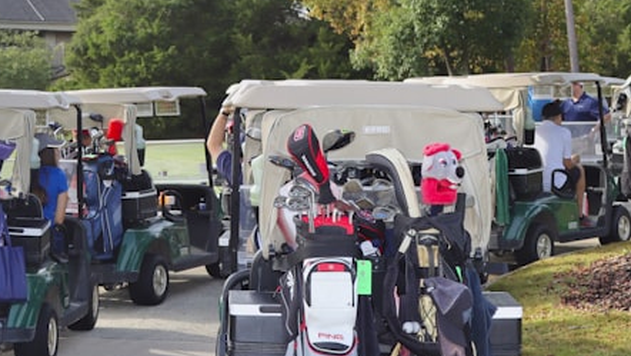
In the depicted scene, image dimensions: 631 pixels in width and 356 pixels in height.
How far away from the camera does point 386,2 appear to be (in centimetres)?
4053

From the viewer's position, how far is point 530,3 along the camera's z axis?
130 feet

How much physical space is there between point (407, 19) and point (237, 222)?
1196 inches

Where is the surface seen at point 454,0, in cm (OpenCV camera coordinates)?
(361, -461, 3673)

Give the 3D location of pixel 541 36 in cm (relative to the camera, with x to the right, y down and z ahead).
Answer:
(702, -440, 4404)

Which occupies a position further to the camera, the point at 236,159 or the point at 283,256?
the point at 236,159

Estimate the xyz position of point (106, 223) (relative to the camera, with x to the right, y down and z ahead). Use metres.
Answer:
(-1.72, 0.38, 11.46)

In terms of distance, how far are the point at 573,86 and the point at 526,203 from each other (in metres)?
1.80

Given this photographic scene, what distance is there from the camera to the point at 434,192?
580 cm

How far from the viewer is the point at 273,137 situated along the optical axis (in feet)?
23.1

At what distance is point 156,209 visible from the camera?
488 inches

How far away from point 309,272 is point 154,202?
288 inches

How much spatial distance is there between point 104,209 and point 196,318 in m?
1.19

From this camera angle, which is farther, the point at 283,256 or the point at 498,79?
the point at 498,79

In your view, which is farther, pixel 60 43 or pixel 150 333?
pixel 60 43

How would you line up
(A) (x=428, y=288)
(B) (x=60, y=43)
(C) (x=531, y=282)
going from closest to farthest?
(A) (x=428, y=288), (C) (x=531, y=282), (B) (x=60, y=43)

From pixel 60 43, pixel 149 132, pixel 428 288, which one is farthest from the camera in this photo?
pixel 60 43

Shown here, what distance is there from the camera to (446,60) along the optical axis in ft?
124

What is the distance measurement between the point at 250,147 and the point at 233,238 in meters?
1.24

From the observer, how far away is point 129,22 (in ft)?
162

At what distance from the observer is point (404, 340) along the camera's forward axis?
5122mm

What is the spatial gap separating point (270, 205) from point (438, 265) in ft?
5.15

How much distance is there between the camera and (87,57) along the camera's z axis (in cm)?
4994
